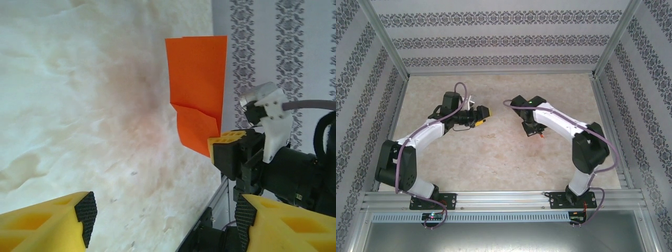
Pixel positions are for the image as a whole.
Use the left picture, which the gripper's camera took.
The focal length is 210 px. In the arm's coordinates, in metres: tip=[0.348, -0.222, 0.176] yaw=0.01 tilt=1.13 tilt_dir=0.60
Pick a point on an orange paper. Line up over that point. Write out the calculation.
Orange paper: at (198, 89)
Spot straight below the gripper: (2, 173)
Error right in the picture ≈ 0.193 m
Error up in the picture ≈ 0.102 m
Picture right, in the arm's axes = (cos(yaw), sin(yaw)) = (cos(0.01), sin(0.01)) = (1.000, 0.010)
Picture up, in the arm's axes = (-sin(yaw), cos(yaw)) = (-0.010, 1.000)
Move = error right * picture right + error up * picture up = 0.193 * (1.000, 0.010) + 0.102 * (-0.010, 1.000) = (0.192, 0.104) m
New position = tip + move = (0.348, -0.222) + (0.192, 0.104) = (0.540, -0.118) m
Distance to move = sqrt(0.192^2 + 0.104^2) = 0.218 m
Lined up to begin with (within 0.02 m)? 0.218 >= 0.02, so no
